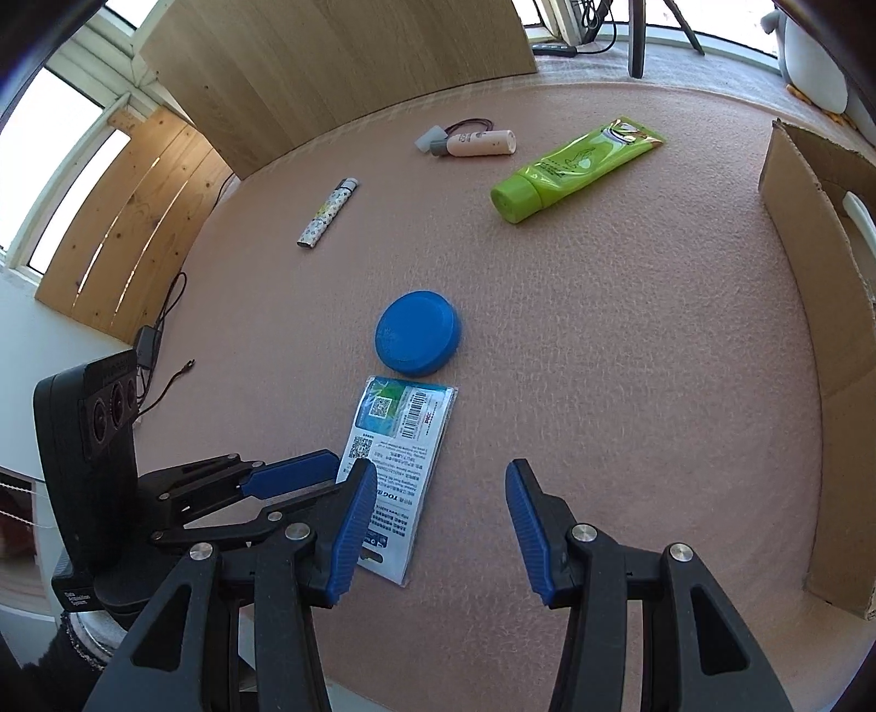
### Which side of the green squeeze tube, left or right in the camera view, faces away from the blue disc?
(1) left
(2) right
2

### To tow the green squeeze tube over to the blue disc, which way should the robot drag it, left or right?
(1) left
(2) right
1

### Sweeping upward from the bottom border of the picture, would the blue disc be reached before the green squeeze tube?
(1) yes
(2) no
1

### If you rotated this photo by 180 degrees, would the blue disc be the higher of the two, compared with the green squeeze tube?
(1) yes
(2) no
1

